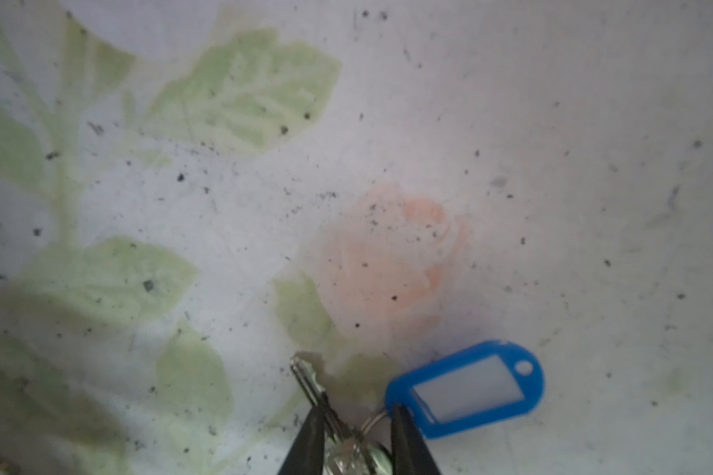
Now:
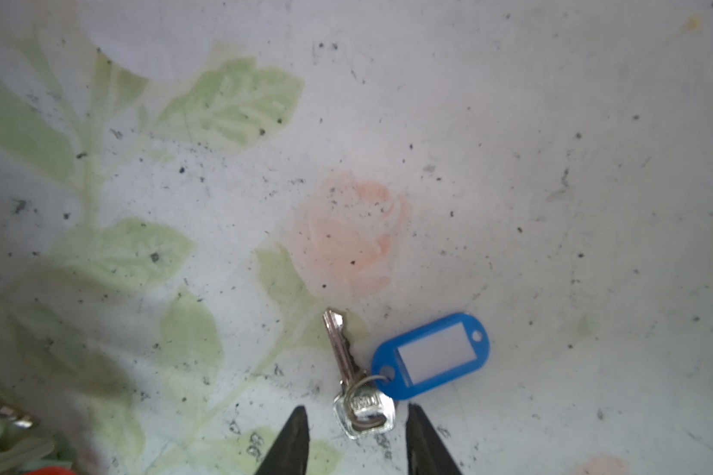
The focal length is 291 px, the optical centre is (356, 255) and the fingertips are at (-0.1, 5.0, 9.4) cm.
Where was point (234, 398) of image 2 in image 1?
[246, 451]
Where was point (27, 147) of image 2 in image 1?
out of view
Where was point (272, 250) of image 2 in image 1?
[294, 280]
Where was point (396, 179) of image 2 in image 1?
[454, 196]
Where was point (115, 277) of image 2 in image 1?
[100, 308]
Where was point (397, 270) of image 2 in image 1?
[449, 309]
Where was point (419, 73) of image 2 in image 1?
[494, 55]
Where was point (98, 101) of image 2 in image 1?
[70, 84]
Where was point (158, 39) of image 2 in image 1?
[148, 2]
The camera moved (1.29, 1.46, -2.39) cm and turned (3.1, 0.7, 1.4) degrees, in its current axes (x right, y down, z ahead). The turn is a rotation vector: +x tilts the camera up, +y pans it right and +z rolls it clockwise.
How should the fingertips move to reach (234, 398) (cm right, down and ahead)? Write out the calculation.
Same point in image 1: (246, 451)
Lens distortion: small
With the camera's turn undone = (246, 451) rotated by (-3.1, -0.7, -1.4) degrees = (243, 479)
Shift in y = 479 - 398 = 81 px
Pixels from centre = 479 - 255 = 224 px
Depth = (focal length * move down - pixels from centre * move ahead) / shift = (291 * 1.46 - 224 * (-2.39)) / 81 = (424.86 - (-535.36)) / 81 = 960.22 / 81 = 11.9 cm
Right of the camera: about -5.0 cm
Down from the camera: about 5.5 cm
From the fingertips = (right, down, depth) - fingertips = (-5.0, 5.5, 11.9) - (-0.1, 5.0, 9.4) = (-4.9, 0.5, 2.5) cm
Would the fingertips close on that exact spot? no
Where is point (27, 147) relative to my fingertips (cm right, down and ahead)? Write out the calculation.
Same point in image 1: out of view, so can't triangulate
Depth by eye: about 10.8 cm
Right of the camera: about -12.2 cm
Down from the camera: about -3.8 cm
From the fingertips = (right, down, depth) - fingertips = (-12.2, -3.8, 10.8) - (-0.1, 5.0, 9.4) = (-12.1, -8.8, 1.4) cm
Would the fingertips close on that exact spot? no
